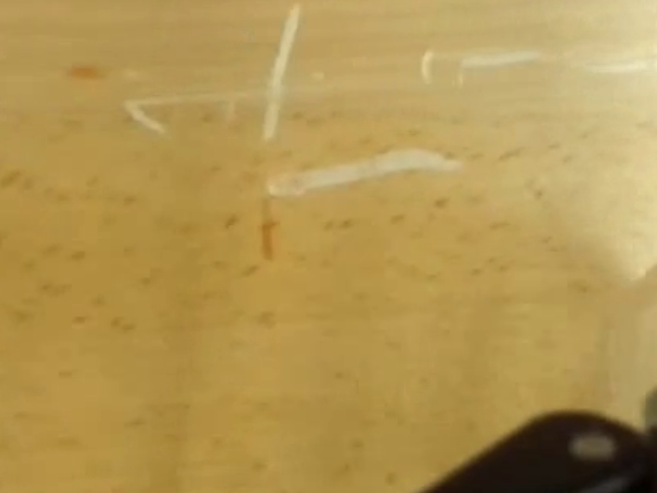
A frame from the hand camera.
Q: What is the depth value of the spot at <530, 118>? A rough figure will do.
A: Estimated at 27 centimetres.
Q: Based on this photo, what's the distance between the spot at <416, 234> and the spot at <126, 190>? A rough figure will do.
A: Just about 6 centimetres.
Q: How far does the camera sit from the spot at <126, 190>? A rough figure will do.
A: It's roughly 25 centimetres from the lens.
